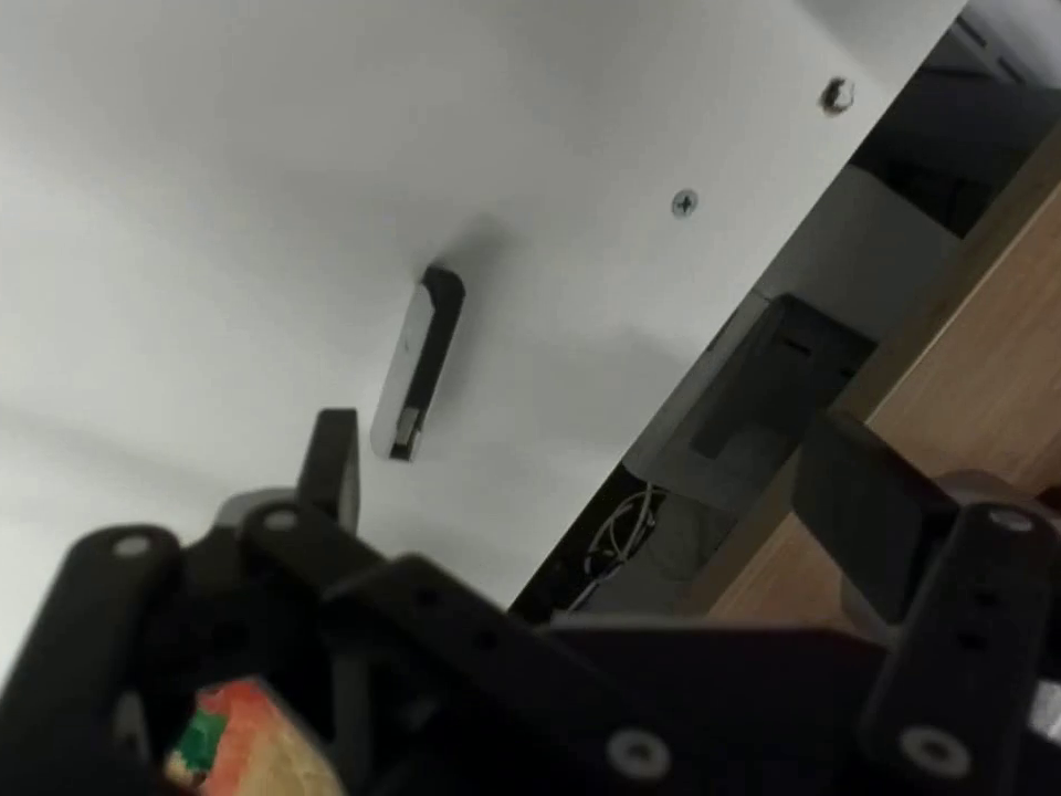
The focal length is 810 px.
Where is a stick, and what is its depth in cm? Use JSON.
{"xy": [419, 357], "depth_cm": 20.8}
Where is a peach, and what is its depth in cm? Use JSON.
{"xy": [260, 745], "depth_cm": 22.0}
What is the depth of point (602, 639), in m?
0.088
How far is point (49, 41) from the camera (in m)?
0.169
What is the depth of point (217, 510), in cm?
23.1
